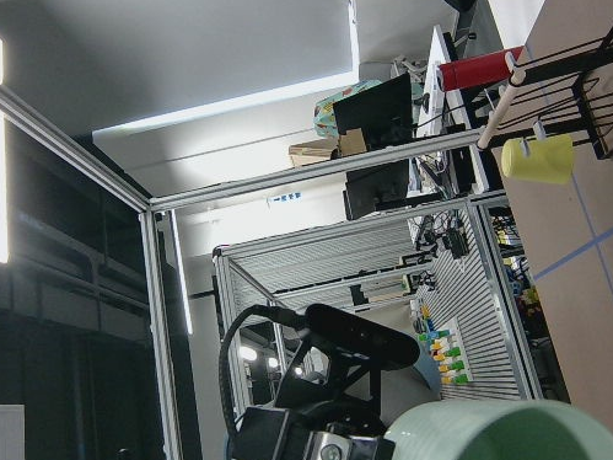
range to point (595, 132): 34.2 inches
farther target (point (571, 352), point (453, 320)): point (453, 320)
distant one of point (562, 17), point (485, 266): point (485, 266)
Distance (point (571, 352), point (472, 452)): 42.8 inches
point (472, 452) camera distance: 10.3 inches
